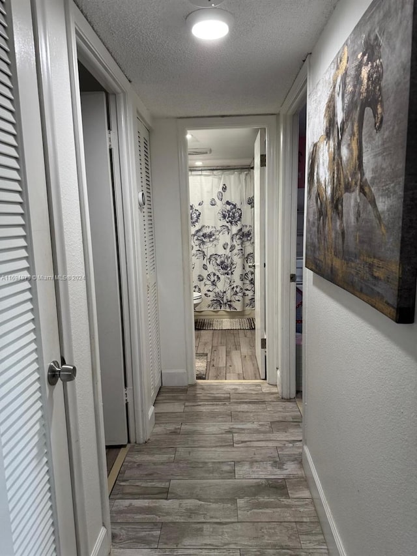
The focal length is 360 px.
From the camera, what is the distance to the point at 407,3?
734 mm

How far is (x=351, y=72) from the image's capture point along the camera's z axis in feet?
3.54

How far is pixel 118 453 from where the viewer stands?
2.19 meters

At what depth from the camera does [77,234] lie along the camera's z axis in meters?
1.29

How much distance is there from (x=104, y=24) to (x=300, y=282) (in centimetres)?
231

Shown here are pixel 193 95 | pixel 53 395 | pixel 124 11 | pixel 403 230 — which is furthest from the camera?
pixel 193 95

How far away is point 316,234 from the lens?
1509 millimetres

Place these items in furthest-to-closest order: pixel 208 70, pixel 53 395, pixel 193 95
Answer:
pixel 193 95
pixel 208 70
pixel 53 395

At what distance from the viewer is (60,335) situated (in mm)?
1161

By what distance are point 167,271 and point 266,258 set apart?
32.0 inches

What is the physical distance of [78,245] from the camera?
1.29 meters

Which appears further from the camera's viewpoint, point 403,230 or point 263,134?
point 263,134

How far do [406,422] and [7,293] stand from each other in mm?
980

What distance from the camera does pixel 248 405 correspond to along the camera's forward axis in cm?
271

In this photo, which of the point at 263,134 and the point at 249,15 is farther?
the point at 263,134

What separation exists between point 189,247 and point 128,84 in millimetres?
1316

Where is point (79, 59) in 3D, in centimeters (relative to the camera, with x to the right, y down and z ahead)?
(-54, -91, 152)

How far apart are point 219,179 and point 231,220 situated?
56 centimetres

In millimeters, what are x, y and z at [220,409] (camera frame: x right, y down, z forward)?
(89, 968, 2674)

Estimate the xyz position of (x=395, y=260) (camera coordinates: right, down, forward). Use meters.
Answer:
(0.42, -0.04, 0.81)

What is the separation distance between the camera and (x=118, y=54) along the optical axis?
1.66 metres

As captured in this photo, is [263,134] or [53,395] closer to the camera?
[53,395]

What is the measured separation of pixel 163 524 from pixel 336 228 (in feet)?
4.96
